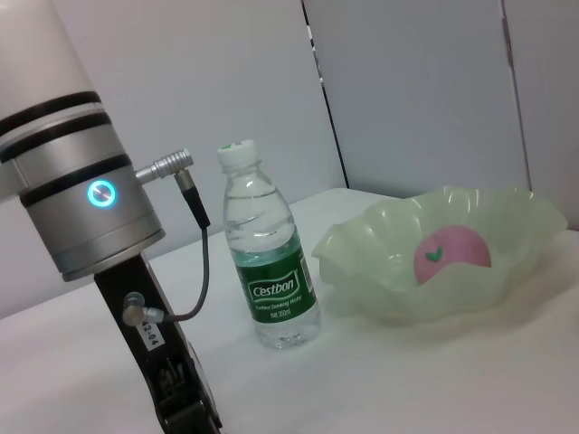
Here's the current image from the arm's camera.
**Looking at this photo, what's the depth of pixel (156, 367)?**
approximately 322 millimetres

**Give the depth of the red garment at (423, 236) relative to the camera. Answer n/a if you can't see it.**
n/a

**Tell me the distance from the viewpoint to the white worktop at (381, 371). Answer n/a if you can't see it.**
approximately 406 millimetres

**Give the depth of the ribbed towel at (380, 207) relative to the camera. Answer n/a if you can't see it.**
n/a

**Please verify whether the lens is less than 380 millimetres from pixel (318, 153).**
no

